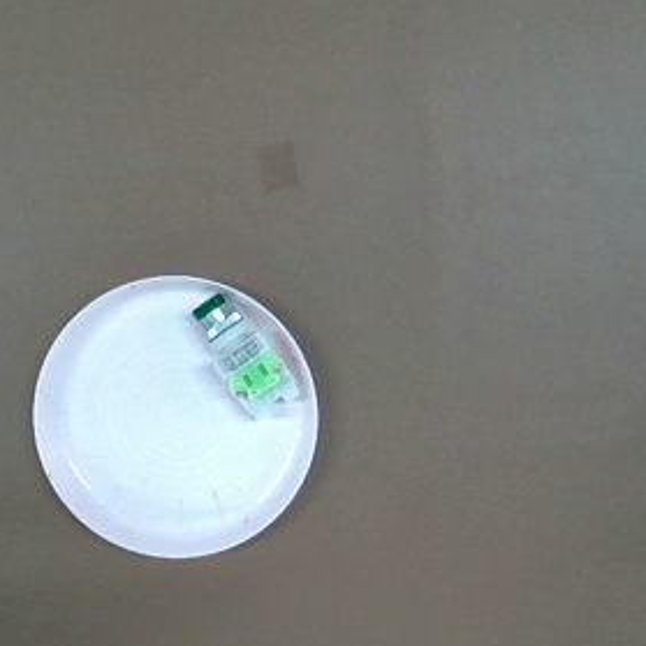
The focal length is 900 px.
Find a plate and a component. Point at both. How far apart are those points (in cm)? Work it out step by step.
Plate: pixel (142, 448), depth: about 59.9 cm
Component: pixel (239, 355), depth: about 56.9 cm
Difference across the image: about 9.0 cm
Depth difference = 59.9 - 56.9 = 3.0 cm
Total distance = sqrt(difference across the image^2 + depth difference^2) = sqrt(9.0^2 + 3.0^2) = 9.5 cm
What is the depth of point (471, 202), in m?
0.590
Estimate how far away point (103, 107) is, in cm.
58.5
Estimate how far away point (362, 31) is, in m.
0.582
